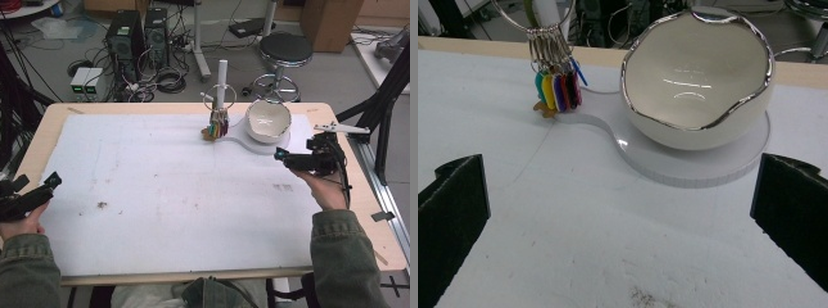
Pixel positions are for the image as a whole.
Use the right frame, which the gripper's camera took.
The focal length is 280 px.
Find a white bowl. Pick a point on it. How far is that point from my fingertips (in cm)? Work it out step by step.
Where the fingertips would meet: pixel (611, 169), depth: about 11.2 cm
White bowl: pixel (697, 82), depth: about 29.6 cm
Ahead = object depth - fingertip depth = 29.6 - 11.2 = 18.4 cm
Right of the fingertips: about 10.6 cm
Down from the fingertips: about -8.2 cm
Total distance = sqrt(ahead^2 + right^2 + down^2) = sqrt(18.4^2 + 10.6^2 + (-8.2)^2) = 22.8 cm
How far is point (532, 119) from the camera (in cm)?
37.1
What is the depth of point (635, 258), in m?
0.24
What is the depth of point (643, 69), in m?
0.29
